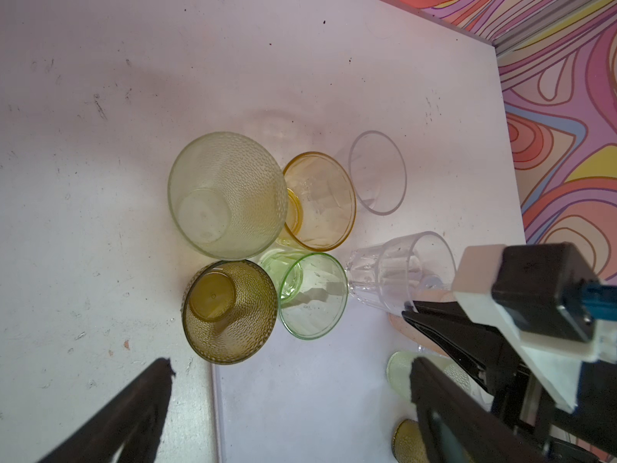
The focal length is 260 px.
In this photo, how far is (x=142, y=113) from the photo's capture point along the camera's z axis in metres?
0.23

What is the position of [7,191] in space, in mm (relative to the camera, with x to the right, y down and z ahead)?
(-231, -29, 181)

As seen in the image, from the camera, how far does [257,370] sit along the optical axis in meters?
0.28

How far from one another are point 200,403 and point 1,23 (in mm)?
344

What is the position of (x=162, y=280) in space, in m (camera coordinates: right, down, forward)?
(-0.138, 0.043, 0.234)

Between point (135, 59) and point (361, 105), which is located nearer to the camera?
point (135, 59)

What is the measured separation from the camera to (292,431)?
296 mm

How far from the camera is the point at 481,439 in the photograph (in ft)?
0.22

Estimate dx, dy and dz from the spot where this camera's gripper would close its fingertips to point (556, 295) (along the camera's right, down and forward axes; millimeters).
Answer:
(111, -24, 22)

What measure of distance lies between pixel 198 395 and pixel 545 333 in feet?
0.88

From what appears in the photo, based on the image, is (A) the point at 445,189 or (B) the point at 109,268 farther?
(A) the point at 445,189

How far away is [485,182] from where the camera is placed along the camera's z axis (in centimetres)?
57.3

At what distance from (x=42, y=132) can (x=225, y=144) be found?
16.2cm

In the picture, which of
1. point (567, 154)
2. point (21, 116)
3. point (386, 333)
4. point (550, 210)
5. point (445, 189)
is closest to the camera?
point (21, 116)

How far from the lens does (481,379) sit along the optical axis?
21.4cm

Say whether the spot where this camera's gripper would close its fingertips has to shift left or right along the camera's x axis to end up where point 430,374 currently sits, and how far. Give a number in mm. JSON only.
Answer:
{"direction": "right", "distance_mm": 46}

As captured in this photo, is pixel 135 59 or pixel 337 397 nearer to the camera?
pixel 135 59

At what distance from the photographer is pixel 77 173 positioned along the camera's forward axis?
204 mm

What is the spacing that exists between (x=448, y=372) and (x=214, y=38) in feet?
1.49

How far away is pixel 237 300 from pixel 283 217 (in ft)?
0.40

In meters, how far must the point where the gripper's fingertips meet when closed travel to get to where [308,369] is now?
0.24

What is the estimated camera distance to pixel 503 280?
0.14m

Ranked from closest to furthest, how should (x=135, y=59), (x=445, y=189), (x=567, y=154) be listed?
(x=135, y=59) < (x=445, y=189) < (x=567, y=154)

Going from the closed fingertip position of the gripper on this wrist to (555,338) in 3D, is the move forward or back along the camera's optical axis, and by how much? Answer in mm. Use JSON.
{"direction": "forward", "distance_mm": 38}

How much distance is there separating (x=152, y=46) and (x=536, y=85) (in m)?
0.82

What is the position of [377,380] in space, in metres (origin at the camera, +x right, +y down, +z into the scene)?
(0.095, 0.194, 0.372)

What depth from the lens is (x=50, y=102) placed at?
0.648 feet
